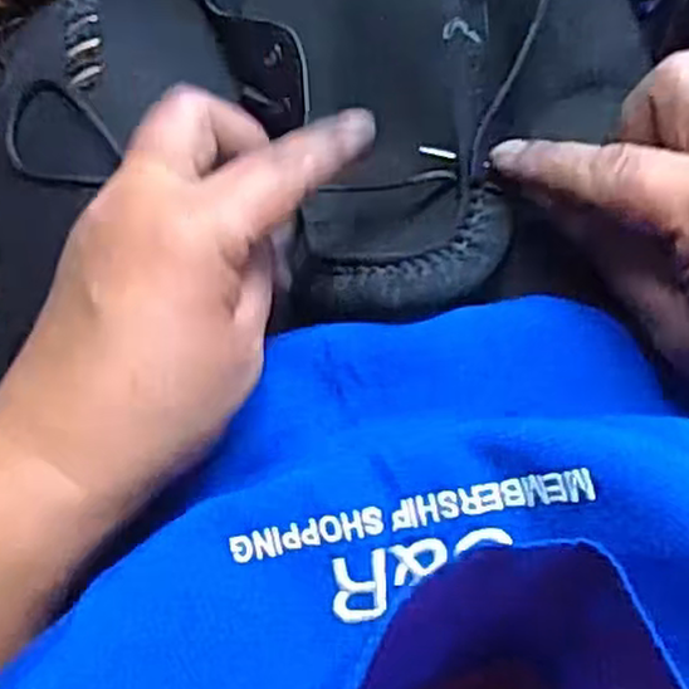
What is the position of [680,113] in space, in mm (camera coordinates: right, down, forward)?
(96, -66, 273)

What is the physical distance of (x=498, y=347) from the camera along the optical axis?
11.99 inches

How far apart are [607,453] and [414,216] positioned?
147 mm

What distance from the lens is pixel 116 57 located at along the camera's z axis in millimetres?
324

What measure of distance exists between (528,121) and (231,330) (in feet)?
0.449

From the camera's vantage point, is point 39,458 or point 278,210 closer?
point 39,458

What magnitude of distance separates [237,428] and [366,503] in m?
0.088

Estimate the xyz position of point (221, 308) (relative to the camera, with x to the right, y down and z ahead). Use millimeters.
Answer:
(-34, -10, 243)

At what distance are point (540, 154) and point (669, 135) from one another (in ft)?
0.123

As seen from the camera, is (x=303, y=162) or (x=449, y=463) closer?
(x=449, y=463)

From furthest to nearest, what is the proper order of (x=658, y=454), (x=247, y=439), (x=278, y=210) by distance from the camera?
1. (x=247, y=439)
2. (x=278, y=210)
3. (x=658, y=454)

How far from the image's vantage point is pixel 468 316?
307mm

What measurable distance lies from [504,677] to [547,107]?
0.201 m

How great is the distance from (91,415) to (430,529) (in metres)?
0.091

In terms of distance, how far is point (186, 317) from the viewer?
0.773 ft

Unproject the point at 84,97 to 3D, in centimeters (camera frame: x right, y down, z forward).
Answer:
(-9.4, -8.9, 31.3)

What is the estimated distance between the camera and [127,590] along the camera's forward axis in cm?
19.3

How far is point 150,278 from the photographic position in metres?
0.233

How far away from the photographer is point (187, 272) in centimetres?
23.5

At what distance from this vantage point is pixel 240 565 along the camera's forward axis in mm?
206

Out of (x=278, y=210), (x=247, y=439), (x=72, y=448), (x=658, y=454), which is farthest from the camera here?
(x=247, y=439)

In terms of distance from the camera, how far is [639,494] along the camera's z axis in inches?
7.30
